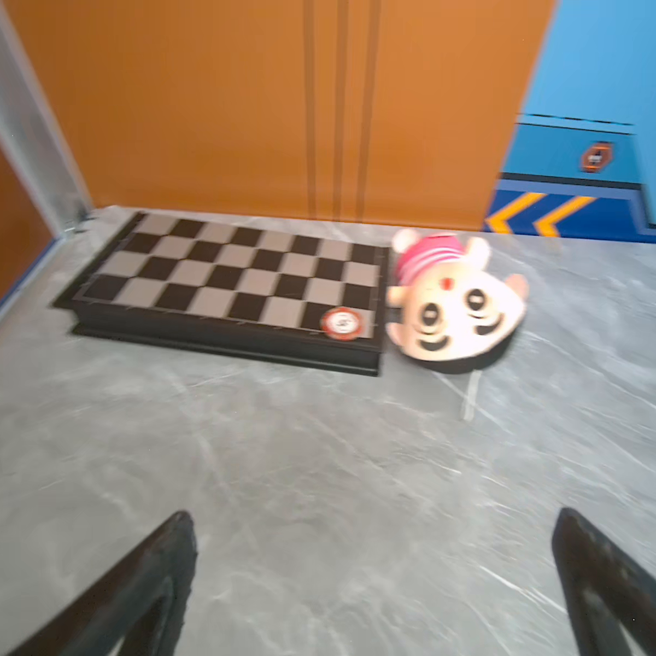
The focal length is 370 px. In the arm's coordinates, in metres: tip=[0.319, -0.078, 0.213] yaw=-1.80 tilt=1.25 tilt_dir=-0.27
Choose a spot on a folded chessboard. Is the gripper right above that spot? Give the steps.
Folded chessboard: pixel (227, 285)
Spot straight below the gripper: (332, 641)
Error right in the image: about -0.129 m
Error up in the image: about 0.269 m
Image right, in the arm's axes = (cos(yaw), sin(yaw)) = (cos(-1.80), sin(-1.80)) = (-0.227, -0.974)
Image up, in the arm's axes = (-sin(yaw), cos(yaw)) = (0.974, -0.227)
Move = error right * image right + error up * image up = -0.129 * (-0.227, -0.974) + 0.269 * (0.974, -0.227) = (0.291, 0.065) m
Target = tip + move = (0.319, -0.078) + (0.291, 0.065) = (0.610, -0.013) m
Distance to move = sqrt(0.291^2 + 0.065^2) = 0.298 m
Lined up (within 0.02 m)? 0.298 >= 0.02, so no
